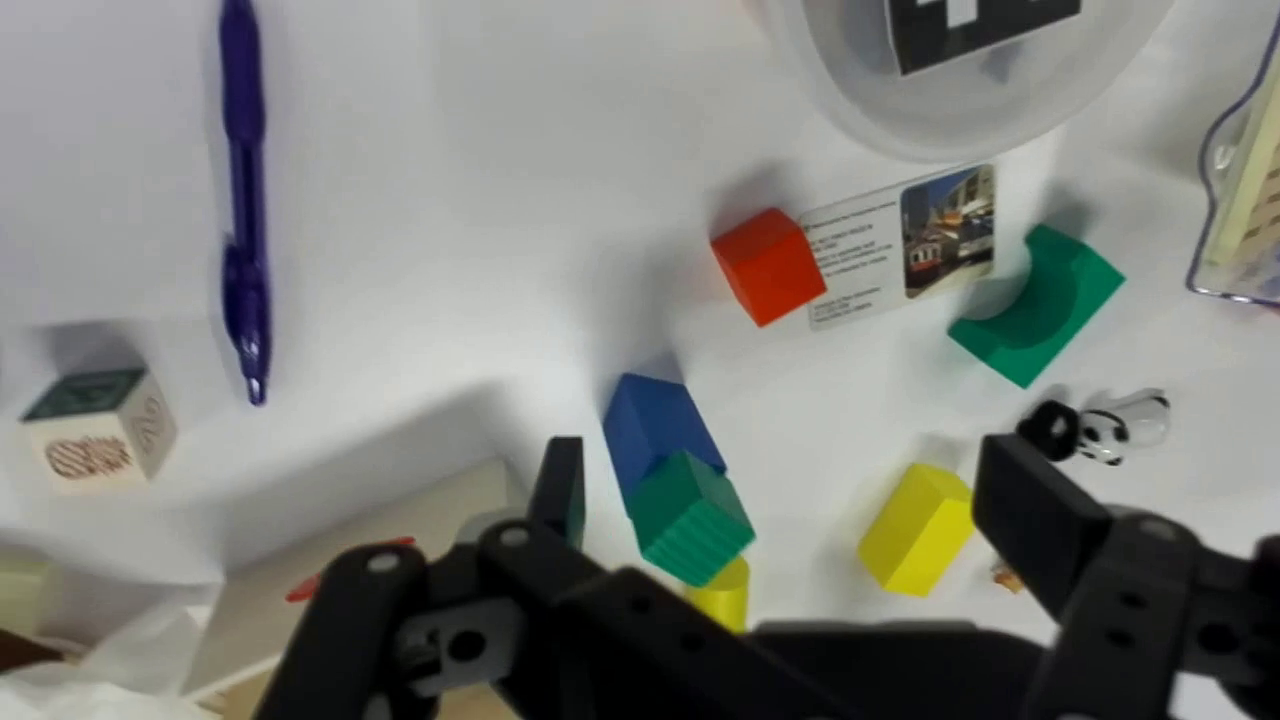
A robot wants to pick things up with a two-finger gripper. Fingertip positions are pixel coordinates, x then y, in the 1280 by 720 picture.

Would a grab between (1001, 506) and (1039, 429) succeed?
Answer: No

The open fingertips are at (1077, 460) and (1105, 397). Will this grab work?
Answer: Yes

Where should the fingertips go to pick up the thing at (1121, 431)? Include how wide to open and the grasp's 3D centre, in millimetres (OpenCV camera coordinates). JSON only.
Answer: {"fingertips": [[1078, 463], [1109, 392]], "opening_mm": 44, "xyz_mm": [229, 32, 375]}

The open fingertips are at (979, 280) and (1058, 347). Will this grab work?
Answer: Yes

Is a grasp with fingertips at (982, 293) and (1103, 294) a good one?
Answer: Yes

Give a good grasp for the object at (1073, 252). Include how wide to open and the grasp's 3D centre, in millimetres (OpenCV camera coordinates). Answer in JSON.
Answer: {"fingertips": [[945, 369], [1105, 223]], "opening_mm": 88, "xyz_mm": [165, -29, 321]}

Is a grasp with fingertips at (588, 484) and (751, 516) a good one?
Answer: Yes

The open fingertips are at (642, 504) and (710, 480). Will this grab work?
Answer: No

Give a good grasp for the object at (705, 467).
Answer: [[597, 521], [755, 462]]

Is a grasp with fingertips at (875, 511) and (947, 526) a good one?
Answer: Yes

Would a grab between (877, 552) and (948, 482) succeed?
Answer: No

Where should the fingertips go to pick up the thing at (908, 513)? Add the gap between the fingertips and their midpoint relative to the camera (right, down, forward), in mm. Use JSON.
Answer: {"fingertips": [[862, 571], [951, 459]], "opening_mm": 78, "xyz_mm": [133, 78, 376]}

